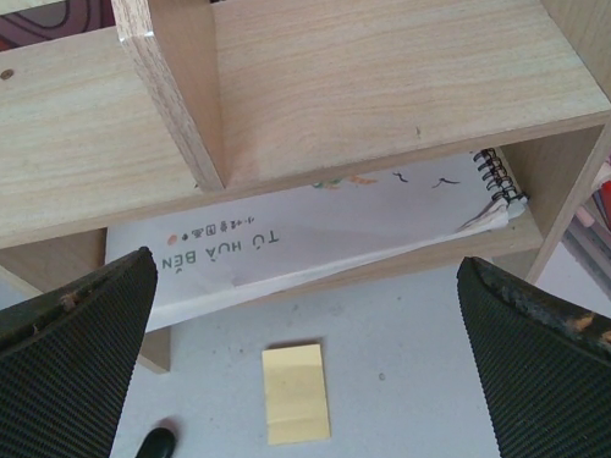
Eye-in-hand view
- Is the bookshelf near (523, 43) within a radius of 9.7 inches around the gripper fingertips?
- yes
- Which sits nearest the claw tips: the shelf board near (430, 56) or the spiral-bound notebook?
- the shelf board
